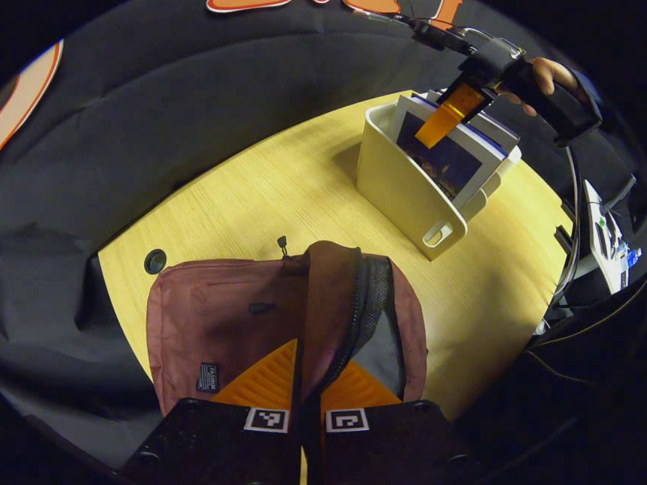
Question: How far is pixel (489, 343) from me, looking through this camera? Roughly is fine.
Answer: 13in

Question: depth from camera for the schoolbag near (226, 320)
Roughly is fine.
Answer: 11in

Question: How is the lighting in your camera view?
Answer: The tabletop is well lit, while the surroundings are dark and the corners are nearly black.

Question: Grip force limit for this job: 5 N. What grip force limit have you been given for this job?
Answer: 5 N

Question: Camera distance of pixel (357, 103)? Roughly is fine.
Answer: 23in

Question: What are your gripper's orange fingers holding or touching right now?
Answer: They appear to be gripping the edge of the reddish-brown backpack's opening.

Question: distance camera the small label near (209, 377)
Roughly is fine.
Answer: 10in

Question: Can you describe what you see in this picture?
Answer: A reddish-brown backpack lies on a wooden table near a pale box of folders or books, with orange gripper fingers at the bag and a second hand-held gripper reaching into the box.

